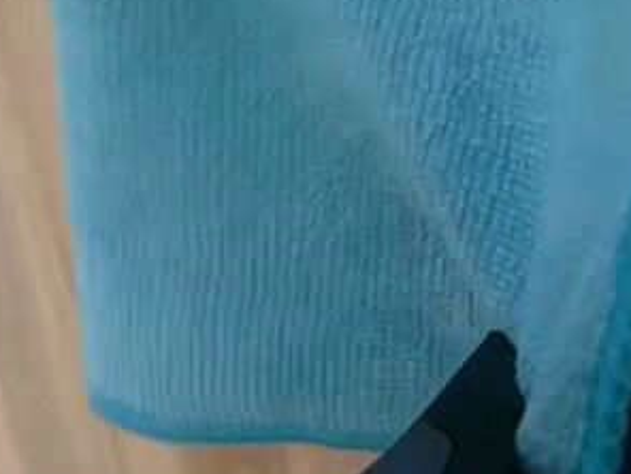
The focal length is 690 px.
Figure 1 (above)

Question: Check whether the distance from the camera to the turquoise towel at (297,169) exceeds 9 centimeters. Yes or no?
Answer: yes

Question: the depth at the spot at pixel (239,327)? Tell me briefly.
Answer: Roughly 14.1 centimeters.

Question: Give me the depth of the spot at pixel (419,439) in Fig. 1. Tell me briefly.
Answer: That's 6.8 centimeters.

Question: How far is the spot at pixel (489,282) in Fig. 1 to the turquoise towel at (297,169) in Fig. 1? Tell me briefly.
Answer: The distance is about 4.1 centimeters.

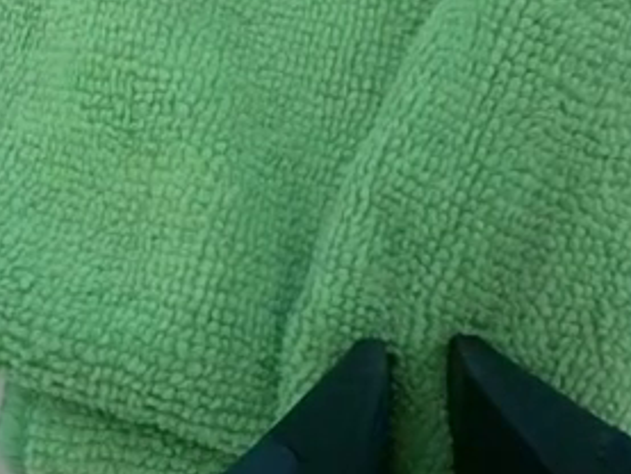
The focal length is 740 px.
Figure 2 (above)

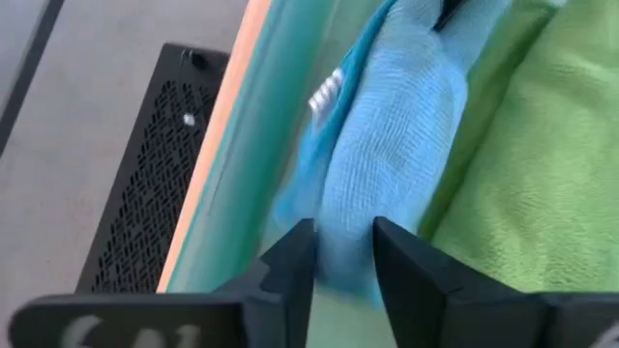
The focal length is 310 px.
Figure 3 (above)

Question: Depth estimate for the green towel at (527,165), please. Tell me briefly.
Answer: It's about 12.2 centimeters away.

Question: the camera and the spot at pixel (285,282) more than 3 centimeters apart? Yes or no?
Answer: yes

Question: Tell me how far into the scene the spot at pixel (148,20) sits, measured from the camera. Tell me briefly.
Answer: 101.9 centimeters, roughly.

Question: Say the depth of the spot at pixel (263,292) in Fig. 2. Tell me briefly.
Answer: 11.1 centimeters from the camera.

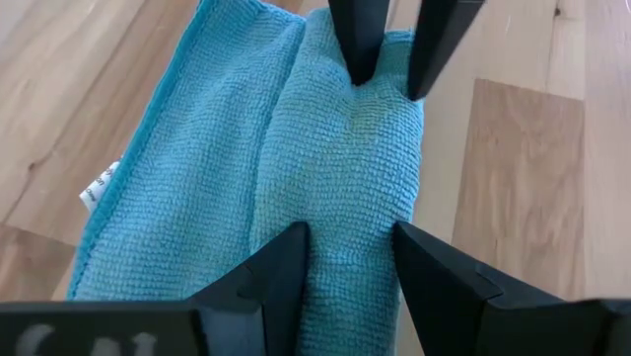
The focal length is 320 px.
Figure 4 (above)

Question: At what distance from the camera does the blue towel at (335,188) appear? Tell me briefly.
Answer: Maybe 10.7 centimeters.

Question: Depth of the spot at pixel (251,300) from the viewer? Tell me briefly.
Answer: Estimated at 5.8 centimeters.

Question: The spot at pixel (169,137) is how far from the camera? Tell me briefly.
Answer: I'd say 13.1 centimeters.

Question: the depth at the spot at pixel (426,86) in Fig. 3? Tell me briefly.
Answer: Maybe 10.8 centimeters.

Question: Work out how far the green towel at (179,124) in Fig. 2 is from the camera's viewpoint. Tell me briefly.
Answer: 11.7 centimeters, roughly.

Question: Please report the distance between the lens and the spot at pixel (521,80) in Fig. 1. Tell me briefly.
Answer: Its depth is about 10.4 centimeters.

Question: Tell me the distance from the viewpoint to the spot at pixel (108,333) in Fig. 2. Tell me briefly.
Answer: Estimated at 10.8 centimeters.

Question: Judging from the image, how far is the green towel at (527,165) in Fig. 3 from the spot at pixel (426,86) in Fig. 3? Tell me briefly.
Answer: Just about 5.4 centimeters.

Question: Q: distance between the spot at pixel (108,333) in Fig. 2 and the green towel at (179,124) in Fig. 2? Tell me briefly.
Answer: They're about 3.4 centimeters apart.

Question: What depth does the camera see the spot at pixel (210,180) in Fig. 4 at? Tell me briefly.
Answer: Roughly 12.4 centimeters from the viewpoint.

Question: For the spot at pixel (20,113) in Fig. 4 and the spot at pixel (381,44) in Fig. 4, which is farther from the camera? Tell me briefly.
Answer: Probably the spot at pixel (20,113) in Fig. 4.

